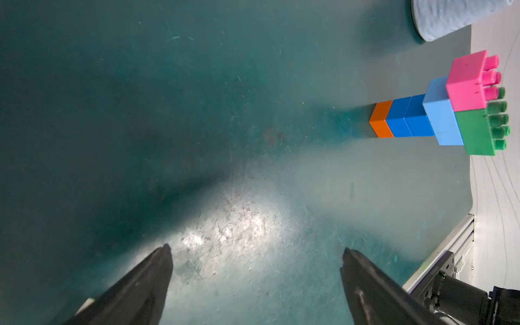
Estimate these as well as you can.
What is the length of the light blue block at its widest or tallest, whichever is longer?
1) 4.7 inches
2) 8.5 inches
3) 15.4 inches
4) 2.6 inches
4) 2.6 inches
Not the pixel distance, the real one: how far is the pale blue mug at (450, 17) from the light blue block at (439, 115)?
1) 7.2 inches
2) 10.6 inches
1) 7.2 inches
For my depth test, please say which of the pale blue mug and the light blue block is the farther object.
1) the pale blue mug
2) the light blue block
1) the pale blue mug
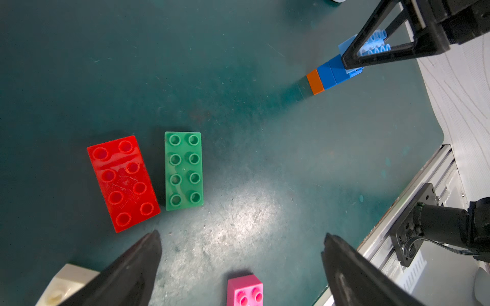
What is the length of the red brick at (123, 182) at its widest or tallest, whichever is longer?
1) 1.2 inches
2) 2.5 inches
2) 2.5 inches
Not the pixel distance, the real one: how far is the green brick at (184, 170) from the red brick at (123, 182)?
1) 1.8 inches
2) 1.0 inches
1) 1.8 inches
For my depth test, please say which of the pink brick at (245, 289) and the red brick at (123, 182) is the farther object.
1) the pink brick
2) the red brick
1) the pink brick
